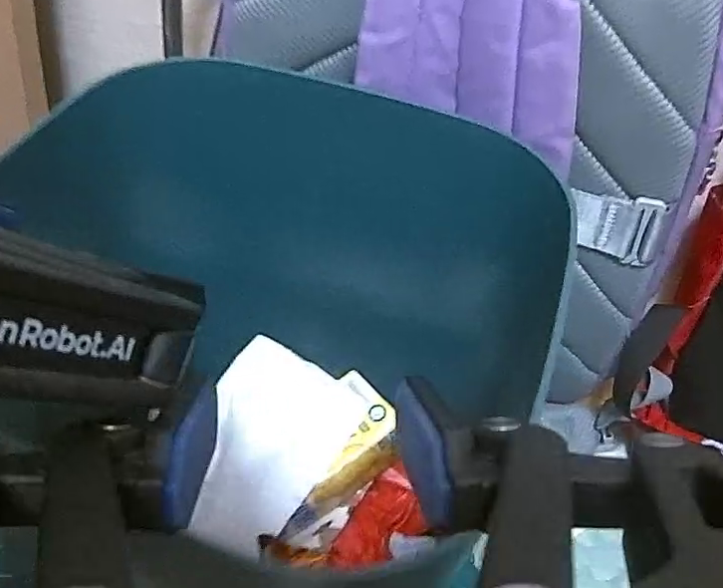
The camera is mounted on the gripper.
(1) Guess how far pixel (359, 551) is from the lens. [centimeters]
Solution: Approximately 39.6 cm
(2) Find the distance between pixel (246, 468) and pixel (437, 219). [centimeters]
Solution: Approximately 15.8 cm
(3) Distance of pixel (229, 177) from the lens, in centimeters?
Solution: Approximately 37.2 cm
(4) What's the camera's distance to pixel (584, 90), in centimeters?
Solution: Approximately 35.7 cm
(5) depth of pixel (246, 468)
[centimeters]
Solution: Approximately 37.1 cm
